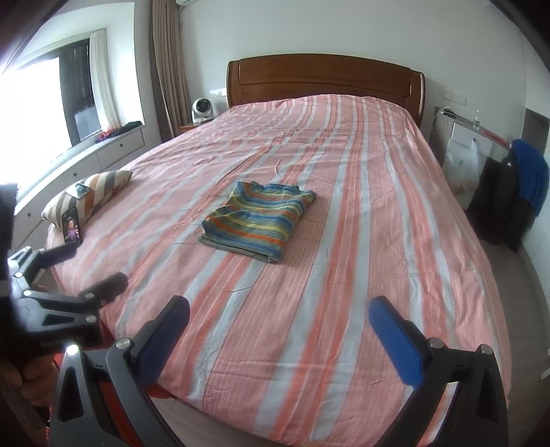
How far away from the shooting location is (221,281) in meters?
0.351

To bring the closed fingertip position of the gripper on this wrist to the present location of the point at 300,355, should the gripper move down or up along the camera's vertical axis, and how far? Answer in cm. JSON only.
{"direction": "down", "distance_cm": 12.6}

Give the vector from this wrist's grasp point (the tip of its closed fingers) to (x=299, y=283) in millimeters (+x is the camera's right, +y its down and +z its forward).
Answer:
(36, 43, 215)

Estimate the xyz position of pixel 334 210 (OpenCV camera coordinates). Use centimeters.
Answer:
(13.7, -6.1, 49.9)

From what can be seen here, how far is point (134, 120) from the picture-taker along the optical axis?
1.807 meters

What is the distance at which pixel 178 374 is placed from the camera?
9.67 inches

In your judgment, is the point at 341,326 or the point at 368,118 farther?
the point at 368,118

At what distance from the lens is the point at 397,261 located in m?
0.370

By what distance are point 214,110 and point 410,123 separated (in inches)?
78.85

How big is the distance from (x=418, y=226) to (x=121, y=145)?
2.468 metres

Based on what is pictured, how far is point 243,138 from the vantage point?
994mm

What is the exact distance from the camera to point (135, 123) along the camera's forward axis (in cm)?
175.2

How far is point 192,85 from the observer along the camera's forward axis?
1.916 metres

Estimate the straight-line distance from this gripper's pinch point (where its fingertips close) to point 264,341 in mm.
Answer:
182

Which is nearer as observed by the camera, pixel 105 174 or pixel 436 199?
pixel 436 199

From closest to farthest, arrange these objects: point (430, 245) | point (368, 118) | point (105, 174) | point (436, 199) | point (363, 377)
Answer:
point (363, 377)
point (430, 245)
point (436, 199)
point (105, 174)
point (368, 118)

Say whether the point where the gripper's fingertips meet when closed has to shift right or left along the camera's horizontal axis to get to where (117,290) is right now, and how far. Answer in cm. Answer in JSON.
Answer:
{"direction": "left", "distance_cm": 12.6}

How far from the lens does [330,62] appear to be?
4.225 ft

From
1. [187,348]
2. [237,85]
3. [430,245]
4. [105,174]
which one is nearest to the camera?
[187,348]

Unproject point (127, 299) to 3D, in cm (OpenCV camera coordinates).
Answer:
(-28.9, 12.3, 32.0)

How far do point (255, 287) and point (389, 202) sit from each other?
41.8 centimetres

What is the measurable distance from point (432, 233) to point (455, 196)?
1.375 metres

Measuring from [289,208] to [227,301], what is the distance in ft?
0.777

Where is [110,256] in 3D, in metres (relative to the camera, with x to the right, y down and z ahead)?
(-0.405, 0.049, 0.394)

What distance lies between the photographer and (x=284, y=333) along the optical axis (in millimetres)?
280

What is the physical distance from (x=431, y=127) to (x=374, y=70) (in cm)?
74.0

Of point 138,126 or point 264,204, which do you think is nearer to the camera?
point 264,204
